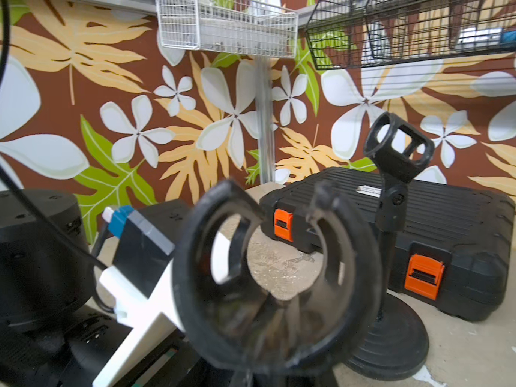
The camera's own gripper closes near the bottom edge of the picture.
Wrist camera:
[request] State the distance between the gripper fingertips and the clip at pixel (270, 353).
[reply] 4.1 cm
